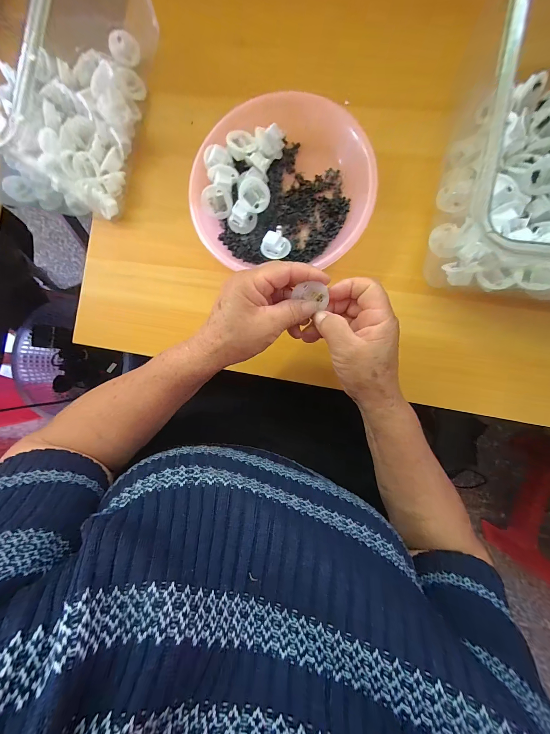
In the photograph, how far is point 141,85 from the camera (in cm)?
33.2

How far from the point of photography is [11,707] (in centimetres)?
9.4

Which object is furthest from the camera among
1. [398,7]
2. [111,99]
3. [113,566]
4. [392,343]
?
[398,7]

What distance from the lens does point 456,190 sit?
0.273 m

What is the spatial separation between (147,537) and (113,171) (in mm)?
395

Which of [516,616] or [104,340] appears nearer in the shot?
[104,340]

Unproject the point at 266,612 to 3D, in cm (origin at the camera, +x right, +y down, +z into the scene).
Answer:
(-0.5, 12.8, 14.0)

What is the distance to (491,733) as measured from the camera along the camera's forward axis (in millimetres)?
111

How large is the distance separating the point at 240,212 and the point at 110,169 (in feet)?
0.583

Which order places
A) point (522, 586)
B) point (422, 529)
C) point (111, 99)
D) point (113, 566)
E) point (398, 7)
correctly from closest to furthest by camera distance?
1. point (113, 566)
2. point (422, 529)
3. point (111, 99)
4. point (398, 7)
5. point (522, 586)

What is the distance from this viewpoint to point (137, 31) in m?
0.325

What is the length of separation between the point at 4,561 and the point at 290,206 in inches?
14.16

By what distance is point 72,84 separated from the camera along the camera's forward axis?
326 mm

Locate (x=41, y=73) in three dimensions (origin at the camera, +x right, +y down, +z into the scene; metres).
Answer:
(-0.288, -0.363, 0.334)

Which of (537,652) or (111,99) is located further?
(537,652)

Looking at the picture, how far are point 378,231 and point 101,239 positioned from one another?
1.108 ft

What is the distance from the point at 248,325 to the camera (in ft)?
0.676

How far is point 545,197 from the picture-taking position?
0.853 feet

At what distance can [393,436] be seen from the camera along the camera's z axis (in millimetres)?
235

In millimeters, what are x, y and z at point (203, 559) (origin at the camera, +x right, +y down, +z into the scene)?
(-38, 101, 142)

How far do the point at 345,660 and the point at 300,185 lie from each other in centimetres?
38.8

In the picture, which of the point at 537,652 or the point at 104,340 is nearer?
the point at 104,340

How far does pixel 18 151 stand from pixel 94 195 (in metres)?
0.104
